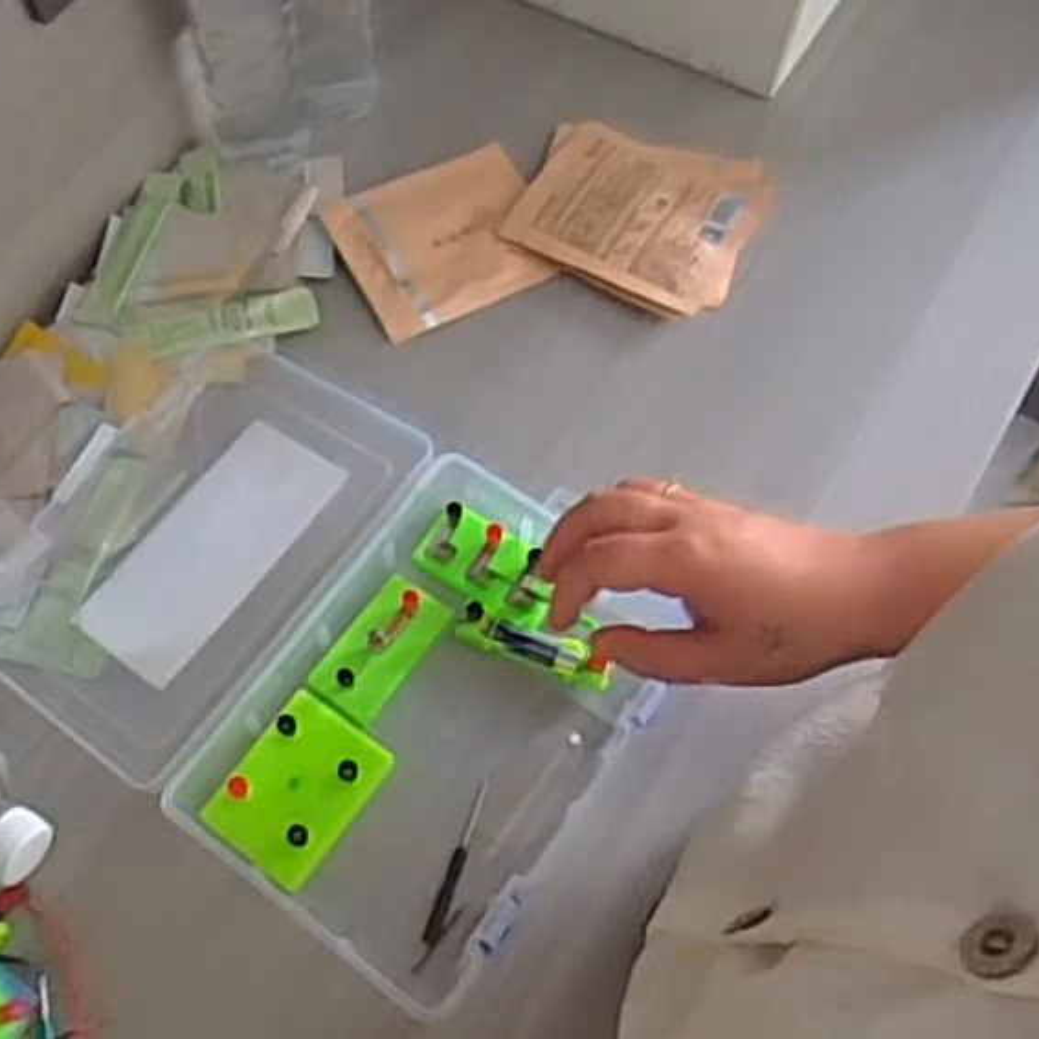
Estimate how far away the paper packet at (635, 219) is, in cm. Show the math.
Endpoints: (547, 149), (744, 249)
Real span ~ 13.1 cm
Span in the image = sqrt((744 - 547)**2 + (249 - 149)**2) = 221 px
Focal length ~ 1170 px
Distance from the camera = focal length * real span / span in the image = 1170 * 13.1 / 221 = 69.4 cm
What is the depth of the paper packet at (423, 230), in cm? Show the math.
Endpoints: (341, 260), (526, 183)
Real span ~ 12.1 cm
Span in the image = sqrt((526 - 341)**2 + (260 - 183)**2) = 200 px
Distance from the camera = focal length * real span / span in the image = 1170 * 12.1 / 200 = 70.8 cm
